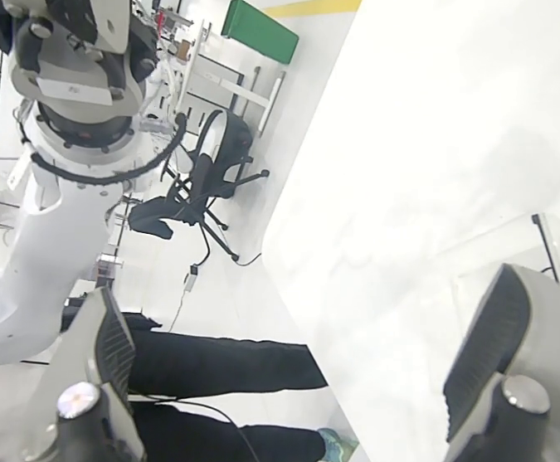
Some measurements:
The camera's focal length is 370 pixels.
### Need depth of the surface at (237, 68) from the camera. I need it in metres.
Approximately 3.827 m.

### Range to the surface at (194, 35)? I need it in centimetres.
I'd estimate 272.7 cm.

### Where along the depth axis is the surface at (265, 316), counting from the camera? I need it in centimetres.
The depth is 212.5 cm.

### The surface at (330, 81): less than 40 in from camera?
yes

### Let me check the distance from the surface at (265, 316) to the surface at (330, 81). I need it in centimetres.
Around 173.3 cm, point to point.

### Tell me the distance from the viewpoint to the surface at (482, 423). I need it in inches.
2.7 in from the camera.

